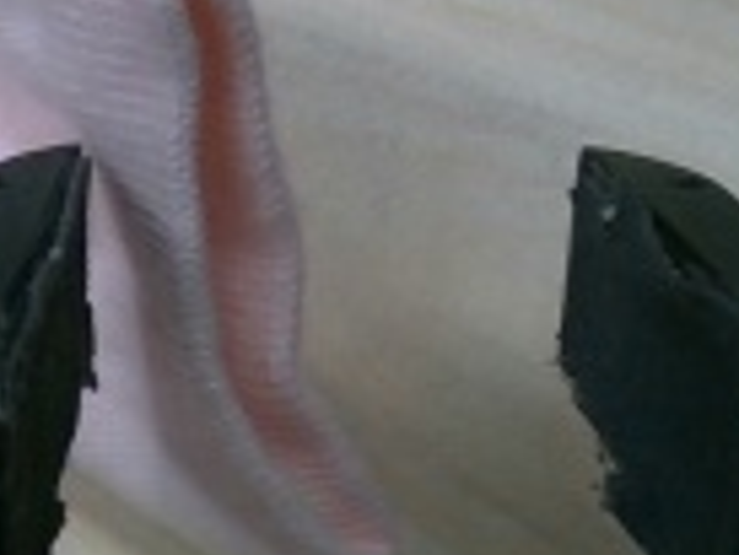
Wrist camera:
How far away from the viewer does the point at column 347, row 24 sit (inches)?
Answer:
5.7
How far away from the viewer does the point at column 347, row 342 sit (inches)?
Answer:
5.3
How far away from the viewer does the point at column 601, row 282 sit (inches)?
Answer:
3.8
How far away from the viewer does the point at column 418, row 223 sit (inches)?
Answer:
5.4
